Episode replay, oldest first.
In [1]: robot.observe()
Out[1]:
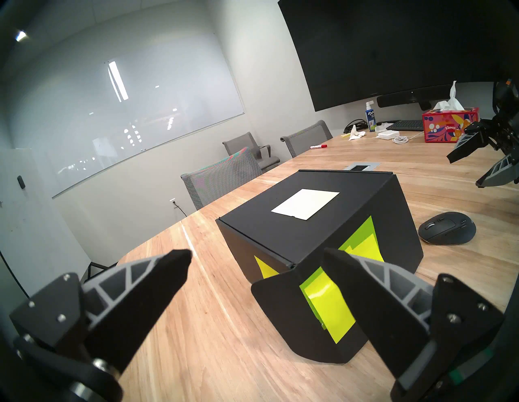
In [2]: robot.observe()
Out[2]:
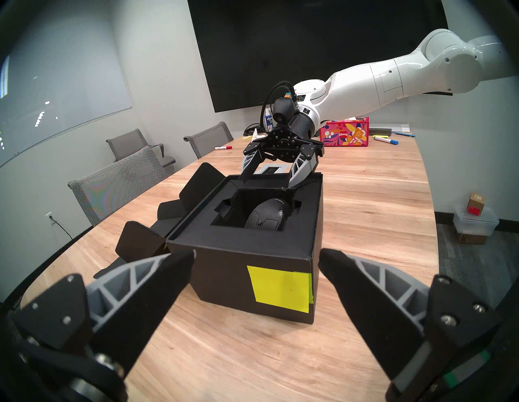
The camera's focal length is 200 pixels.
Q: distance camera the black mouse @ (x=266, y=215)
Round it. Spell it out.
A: thirteen inches
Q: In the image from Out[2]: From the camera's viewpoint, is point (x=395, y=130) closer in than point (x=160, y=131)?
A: yes
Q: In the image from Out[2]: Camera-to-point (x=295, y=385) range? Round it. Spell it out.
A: nine inches
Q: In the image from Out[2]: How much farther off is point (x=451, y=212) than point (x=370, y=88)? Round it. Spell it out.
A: thirty-five inches
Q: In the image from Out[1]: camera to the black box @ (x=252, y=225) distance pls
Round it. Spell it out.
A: twelve inches
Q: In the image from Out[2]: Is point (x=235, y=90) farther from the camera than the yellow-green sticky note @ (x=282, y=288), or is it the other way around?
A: point (x=235, y=90)
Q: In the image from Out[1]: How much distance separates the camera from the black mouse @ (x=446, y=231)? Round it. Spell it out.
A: eleven inches
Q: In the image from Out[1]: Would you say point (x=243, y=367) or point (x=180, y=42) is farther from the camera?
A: point (x=180, y=42)
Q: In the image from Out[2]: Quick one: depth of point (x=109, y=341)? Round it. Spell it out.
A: two inches
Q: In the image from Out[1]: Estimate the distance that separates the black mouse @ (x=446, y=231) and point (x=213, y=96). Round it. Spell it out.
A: one hundred twelve inches
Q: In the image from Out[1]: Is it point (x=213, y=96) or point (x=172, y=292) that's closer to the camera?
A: point (x=172, y=292)
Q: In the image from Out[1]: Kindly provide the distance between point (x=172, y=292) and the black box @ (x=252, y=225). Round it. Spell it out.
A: eight inches
